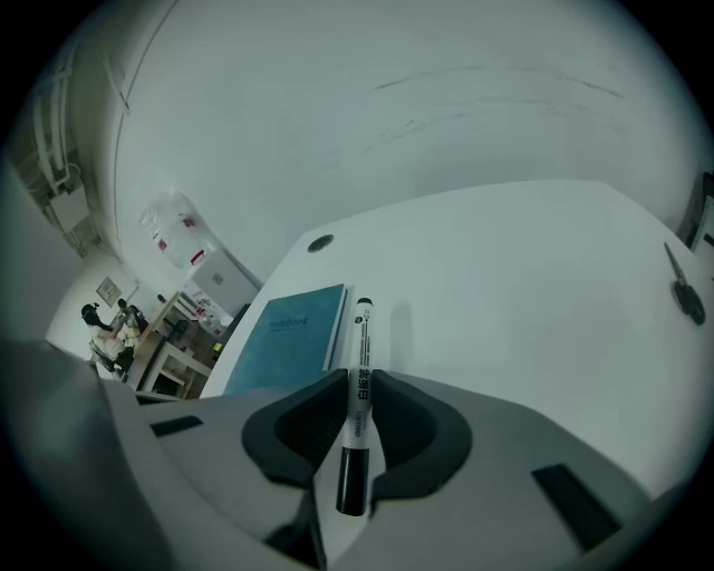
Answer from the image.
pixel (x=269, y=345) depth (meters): 0.190
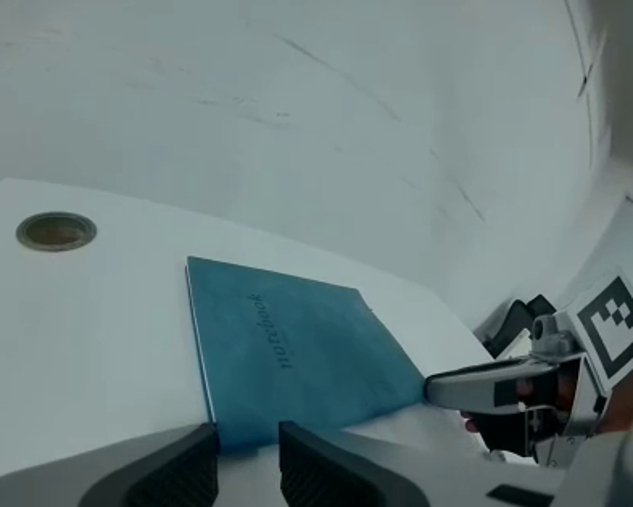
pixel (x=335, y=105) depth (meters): 0.516
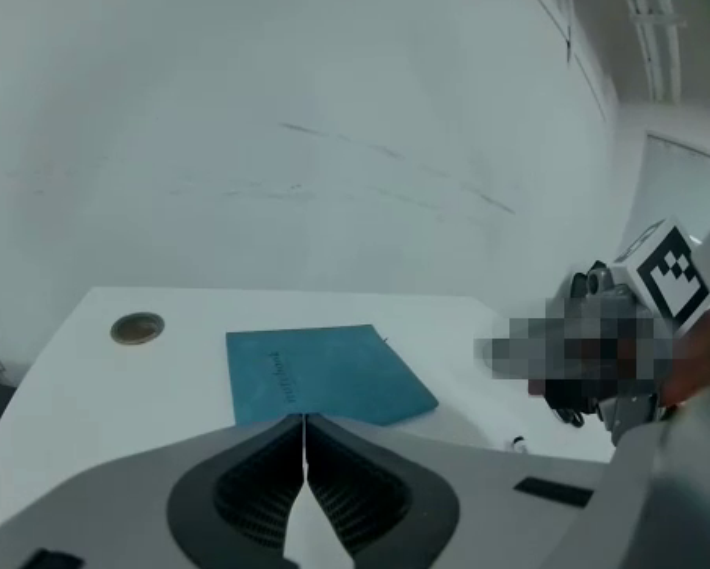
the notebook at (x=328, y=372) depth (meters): 0.247
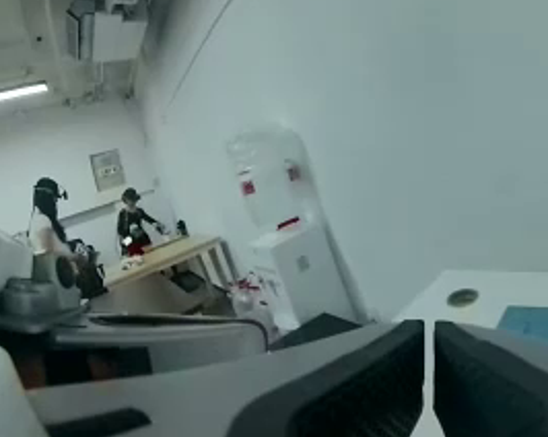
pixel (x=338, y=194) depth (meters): 1.313
